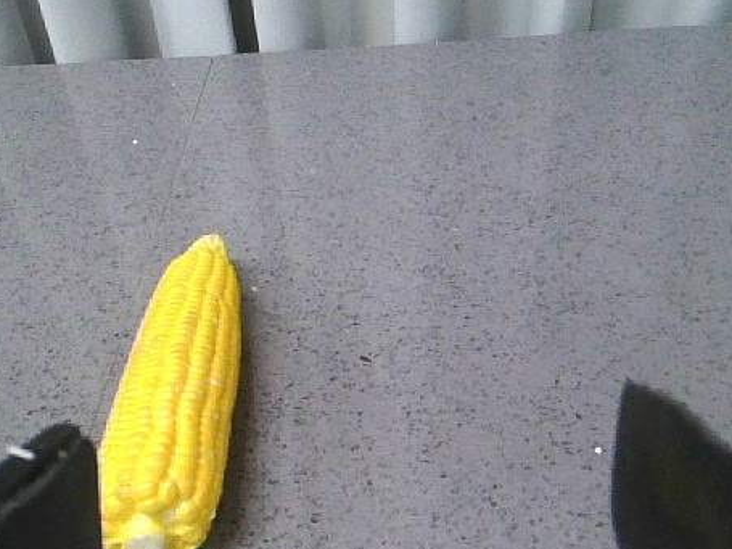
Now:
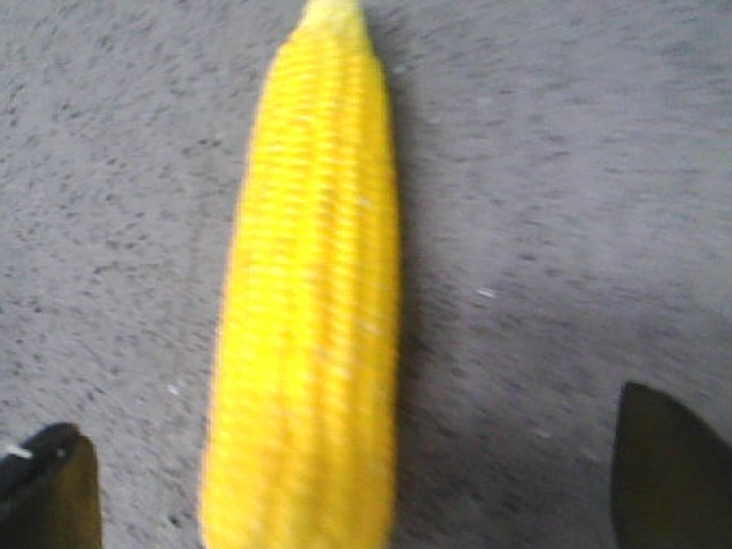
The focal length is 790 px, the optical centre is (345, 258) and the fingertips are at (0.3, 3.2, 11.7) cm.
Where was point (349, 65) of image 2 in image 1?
[215, 261]
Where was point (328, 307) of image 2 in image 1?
[186, 365]
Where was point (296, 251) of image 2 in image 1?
[169, 340]
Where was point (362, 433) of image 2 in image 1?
[202, 432]
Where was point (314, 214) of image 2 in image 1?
[182, 322]
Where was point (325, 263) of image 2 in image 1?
[187, 344]
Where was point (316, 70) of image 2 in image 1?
[192, 263]
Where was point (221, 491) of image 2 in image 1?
[104, 466]
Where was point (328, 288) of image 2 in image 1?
[187, 357]
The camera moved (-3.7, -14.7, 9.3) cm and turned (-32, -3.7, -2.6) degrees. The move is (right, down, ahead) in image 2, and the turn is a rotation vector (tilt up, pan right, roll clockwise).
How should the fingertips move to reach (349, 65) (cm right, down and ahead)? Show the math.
Same point in image 1: (215, 261)
Lens distortion: small
With the camera's turn undone = (215, 261) rotated by (32, 3.7, 2.6) degrees = (261, -235)
Disparity in y = -235 - 65 = -300 px
Pixels from centre = -235 - 258 = -493 px
Depth = (focal length · move down - pixels from centre · move ahead) / disparity = (790 · (-14.7) - (-493) · 9.3) / (-300) = (-11613 - (-4584.9)) / (-300) = -7028.1 / (-300) = 23.4 cm
Right of the camera = (x - centre x) · depth / focal length = (349 - 345) · 23.4 / 790 = 0.1 cm
Down from the camera = (y - centre y) · depth / focal length = (65 - 258) · 23.4 / 790 = -5.7 cm
Offset = (right, down, depth) - fingertips = (0.1, -5.7, 23.4) - (0.3, 3.2, 11.7) = (-0.2, -8.9, 11.7) cm
Would the fingertips close on that exact spot? no
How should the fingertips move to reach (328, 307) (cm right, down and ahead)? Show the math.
Same point in image 1: (186, 365)
Lens distortion: small
With the camera's turn undone = (186, 365) rotated by (32, 3.7, 2.6) degrees = (234, -104)
Disparity in y = -104 - 307 = -411 px
Pixels from centre = -104 - 258 = -362 px
Depth = (focal length · move down - pixels from centre · move ahead) / disparity = (790 · (-14.7) - (-362) · 9.3) / (-411) = (-11613 - (-3366.6)) / (-411) = -8246.4 / (-411) = 20.1 cm
Right of the camera = (x - centre x) · depth / focal length = (328 - 345) · 20.1 / 790 = -0.4 cm
Down from the camera = (y - centre y) · depth / focal length = (307 - 258) · 20.1 / 790 = 1.2 cm
Offset = (right, down, depth) - fingertips = (-0.4, 1.2, 20.1) - (0.3, 3.2, 11.7) = (-0.7, -2.0, 8.4) cm
Would the fingertips close on that exact spot? no
